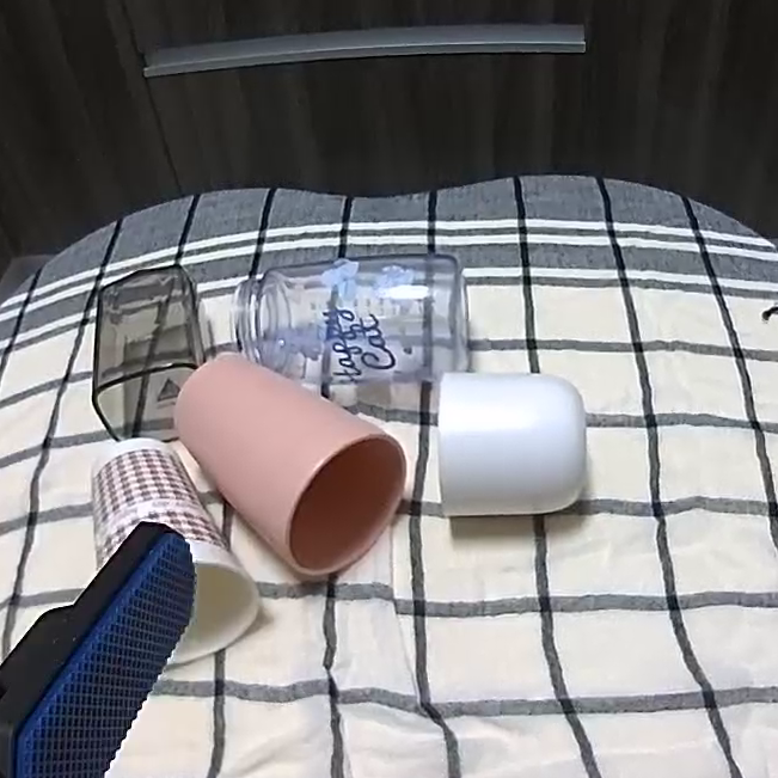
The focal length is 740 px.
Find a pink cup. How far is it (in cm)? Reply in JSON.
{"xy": [294, 460], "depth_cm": 29.6}
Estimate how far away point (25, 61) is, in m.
0.861
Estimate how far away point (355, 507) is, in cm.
34.8
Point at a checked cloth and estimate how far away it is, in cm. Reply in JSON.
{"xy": [485, 705], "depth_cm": 28.5}
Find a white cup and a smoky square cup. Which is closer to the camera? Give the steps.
White cup: pixel (513, 442), depth ≈ 31.6 cm
Smoky square cup: pixel (145, 341), depth ≈ 37.2 cm
Compare the depths: 31.6 < 37.2
Answer: white cup
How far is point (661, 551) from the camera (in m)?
0.336
